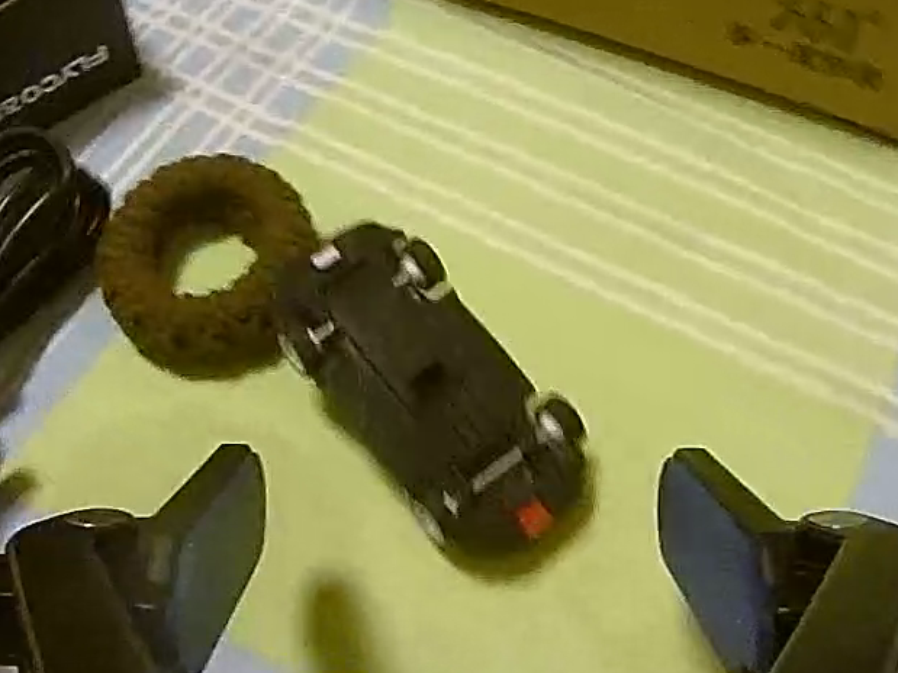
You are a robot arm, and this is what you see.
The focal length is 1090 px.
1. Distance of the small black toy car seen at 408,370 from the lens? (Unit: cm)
19.2 cm.
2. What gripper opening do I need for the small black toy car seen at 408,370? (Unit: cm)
3.0 cm.
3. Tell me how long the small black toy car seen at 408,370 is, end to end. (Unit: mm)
68 mm.
